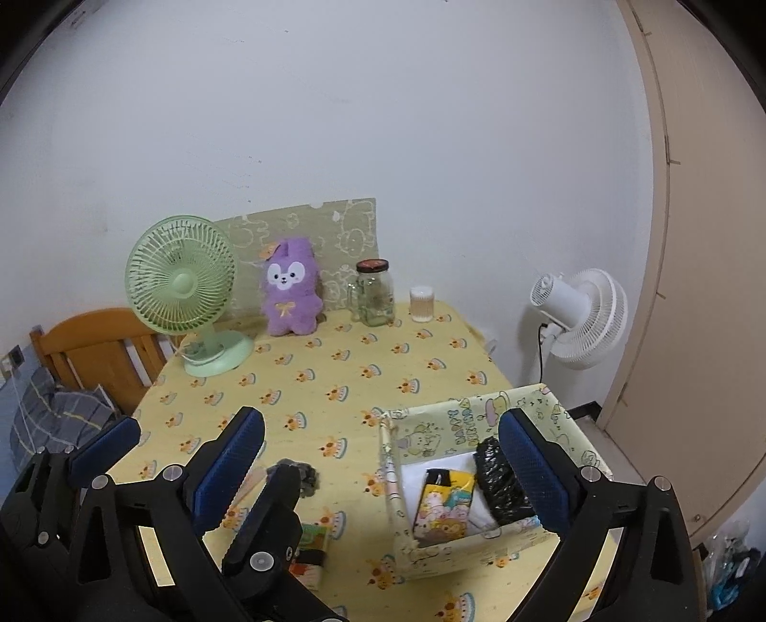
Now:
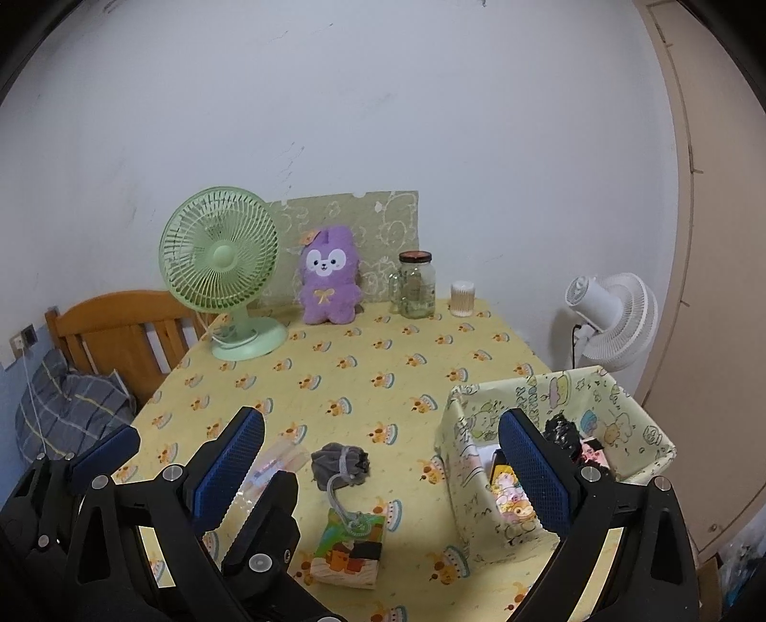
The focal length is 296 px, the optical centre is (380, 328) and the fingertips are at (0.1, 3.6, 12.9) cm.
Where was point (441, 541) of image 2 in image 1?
[380, 550]
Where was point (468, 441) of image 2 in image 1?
[388, 467]
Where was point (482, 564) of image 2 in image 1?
[408, 575]
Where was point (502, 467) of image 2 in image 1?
[432, 486]
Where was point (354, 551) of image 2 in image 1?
[299, 557]
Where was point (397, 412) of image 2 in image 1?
[348, 426]
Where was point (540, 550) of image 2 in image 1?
[467, 565]
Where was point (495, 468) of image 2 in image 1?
[425, 487]
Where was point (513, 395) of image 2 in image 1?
[446, 418]
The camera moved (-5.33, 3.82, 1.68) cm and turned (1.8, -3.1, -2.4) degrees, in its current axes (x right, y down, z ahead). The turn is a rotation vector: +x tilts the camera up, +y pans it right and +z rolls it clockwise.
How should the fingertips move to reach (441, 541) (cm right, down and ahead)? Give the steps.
Match in image 1: (380, 550)
Lens distortion: too large to triangulate
Estimated depth ≈ 21.4 cm
Right of the camera ≈ 5.5 cm
Down from the camera ≈ 19.4 cm
From the fingertips = (right, down, depth) − fingertips = (5.5, 19.4, 21.4) − (0.1, 3.6, 12.9) = (5.4, 15.8, 8.5) cm
Would the fingertips close on that exact spot? no
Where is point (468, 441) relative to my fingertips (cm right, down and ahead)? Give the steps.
Match in image 1: (388, 467)
Lens distortion: too large to triangulate
Estimated depth ≈ 20.7 cm
Right of the camera ≈ 6.7 cm
Down from the camera ≈ 8.6 cm
From the fingertips = (right, down, depth) − fingertips = (6.7, 8.6, 20.7) − (0.1, 3.6, 12.9) = (6.6, 5.0, 7.8) cm
Would the fingertips close on that exact spot? no
